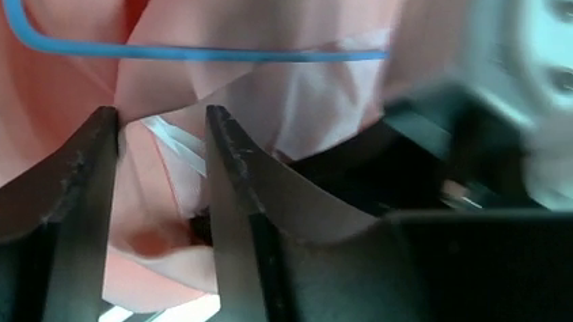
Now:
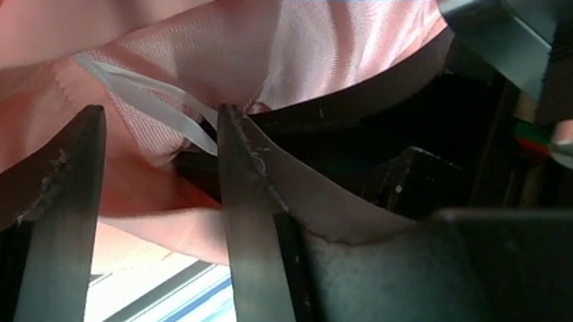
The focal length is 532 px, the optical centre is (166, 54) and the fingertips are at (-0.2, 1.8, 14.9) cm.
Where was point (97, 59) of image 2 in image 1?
[162, 121]
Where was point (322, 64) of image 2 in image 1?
[330, 119]
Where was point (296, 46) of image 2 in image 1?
[309, 106]
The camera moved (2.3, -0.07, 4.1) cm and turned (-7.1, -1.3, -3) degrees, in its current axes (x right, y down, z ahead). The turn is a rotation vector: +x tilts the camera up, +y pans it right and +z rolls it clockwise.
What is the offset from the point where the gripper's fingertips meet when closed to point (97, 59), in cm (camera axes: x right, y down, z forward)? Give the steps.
Match in image 1: (162, 121)
Lens distortion: small
Corrected for the turn = (162, 121) rotated by (7.1, 1.3, 3) degrees = (172, 55)
Parallax in x = 172 - 97 = 75 px
Pixels from centre = 172 - 166 = 6 px
Depth = (focal length * move right - pixels from centre * move ahead) / parallax = (532 * 2.3 - 6 * 4.1) / 75 = (1223.6 - 24.6) / 75 = 1199 / 75 = 16.0 cm
Right of the camera = (x - centre x) * depth / focal length = (97 - 166) * 16.0 / 532 = -2.1 cm
Down from the camera = (y - centre y) * depth / focal length = (59 - 54) * 16.0 / 532 = 0.2 cm
Offset = (right, down, depth) - fingertips = (-2.1, 0.2, 16.0) - (-0.2, 1.8, 14.9) = (-1.9, -1.6, 1.1) cm
Between the fingers? no
